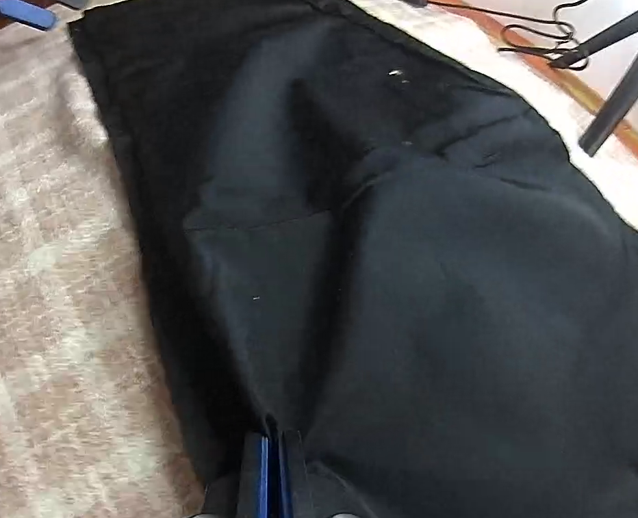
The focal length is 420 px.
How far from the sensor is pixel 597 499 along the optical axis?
10.9 cm

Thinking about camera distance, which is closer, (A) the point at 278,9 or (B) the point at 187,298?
(B) the point at 187,298

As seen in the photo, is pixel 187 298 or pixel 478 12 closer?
pixel 187 298

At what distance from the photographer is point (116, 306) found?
0.467 feet

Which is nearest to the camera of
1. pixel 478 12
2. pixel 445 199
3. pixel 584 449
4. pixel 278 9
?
pixel 584 449

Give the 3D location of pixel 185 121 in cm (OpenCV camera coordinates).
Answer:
(-6.1, -6.7, 18.5)

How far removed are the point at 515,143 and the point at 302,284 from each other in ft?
0.507

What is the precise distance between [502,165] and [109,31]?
26.7 centimetres

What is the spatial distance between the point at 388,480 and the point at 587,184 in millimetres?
205

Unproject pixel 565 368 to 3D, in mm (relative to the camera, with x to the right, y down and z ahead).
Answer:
(95, 36, 135)

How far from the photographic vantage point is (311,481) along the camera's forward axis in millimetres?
83

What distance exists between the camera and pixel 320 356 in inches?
4.97

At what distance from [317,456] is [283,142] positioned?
0.435 ft

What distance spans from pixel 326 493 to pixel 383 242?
91 mm

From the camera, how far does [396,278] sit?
14.2cm

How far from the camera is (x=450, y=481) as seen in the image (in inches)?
4.27

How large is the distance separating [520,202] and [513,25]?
1.064ft

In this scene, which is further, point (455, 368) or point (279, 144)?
point (279, 144)

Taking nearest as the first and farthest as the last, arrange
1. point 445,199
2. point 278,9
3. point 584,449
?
point 584,449 < point 445,199 < point 278,9

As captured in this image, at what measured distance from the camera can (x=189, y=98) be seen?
0.643 feet

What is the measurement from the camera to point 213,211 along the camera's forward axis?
0.504 feet

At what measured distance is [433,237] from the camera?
6.10 inches

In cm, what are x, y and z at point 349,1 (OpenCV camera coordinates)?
(3.4, -22.4, 31.4)
